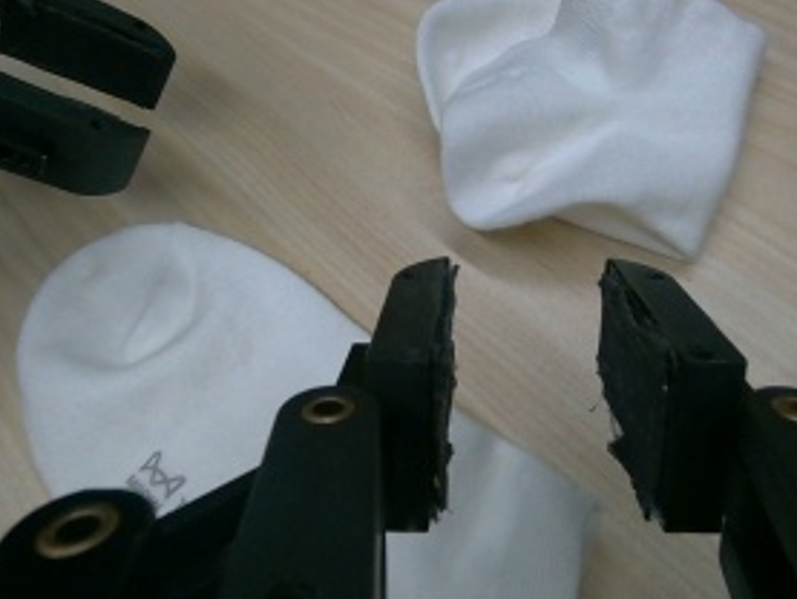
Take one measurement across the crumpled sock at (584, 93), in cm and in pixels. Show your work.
Actual span ≈ 9.4 cm
Edges: (418, 68), (745, 118)
Span in pixels = √((745 − 418)² + (118 − 68)²) = 331 px
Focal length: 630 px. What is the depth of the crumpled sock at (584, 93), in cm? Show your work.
Distance from the camera = focal length × actual span / span in pixels = 630 × 9.4 / 331 = 17.9 cm
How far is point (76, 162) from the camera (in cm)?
15.3
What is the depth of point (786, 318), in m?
0.159
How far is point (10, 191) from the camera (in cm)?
20.4
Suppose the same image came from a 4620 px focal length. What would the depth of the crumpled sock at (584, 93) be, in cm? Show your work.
Distance from the camera = focal length × actual span / span in pixels = 4620 × 9.4 / 331 = 131.2 cm
